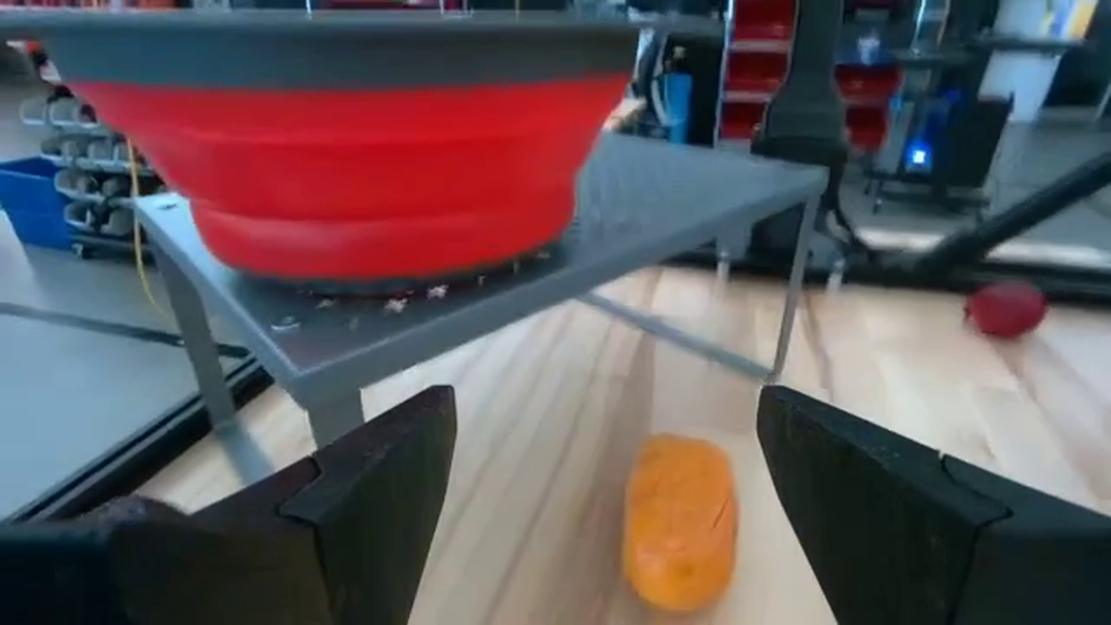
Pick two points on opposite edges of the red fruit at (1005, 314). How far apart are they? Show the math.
Actual size ≈ 4.4 cm
Opposite edges: (1005, 283), (1005, 337)
Apparent size = 337 - 283 = 54 px
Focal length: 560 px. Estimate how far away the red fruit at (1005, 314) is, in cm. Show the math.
Depth = focal length × actual size / apparent size = 560 × 4.4 / 54 = 45.6 cm
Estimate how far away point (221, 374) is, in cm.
35.3
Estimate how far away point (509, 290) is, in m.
0.192
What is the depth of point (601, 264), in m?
0.219
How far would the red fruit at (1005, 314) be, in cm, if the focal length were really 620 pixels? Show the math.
Depth = focal length × actual size / apparent size = 620 × 4.4 / 54 = 50.5 cm
